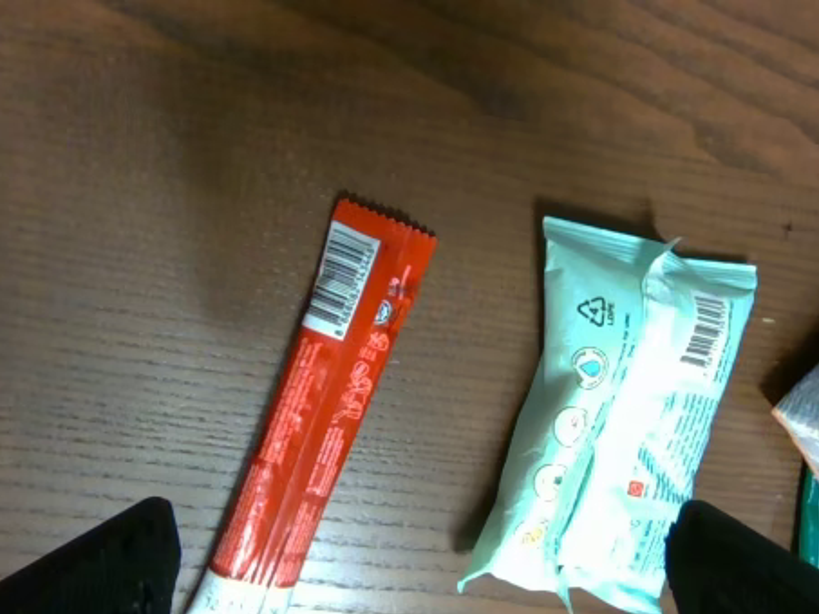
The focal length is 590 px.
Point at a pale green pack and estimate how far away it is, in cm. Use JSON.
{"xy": [649, 309], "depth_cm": 18.4}
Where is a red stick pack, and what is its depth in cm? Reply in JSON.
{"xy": [375, 259], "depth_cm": 18.0}
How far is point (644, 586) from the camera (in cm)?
21.0
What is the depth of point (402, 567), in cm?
20.9
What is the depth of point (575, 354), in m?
0.180
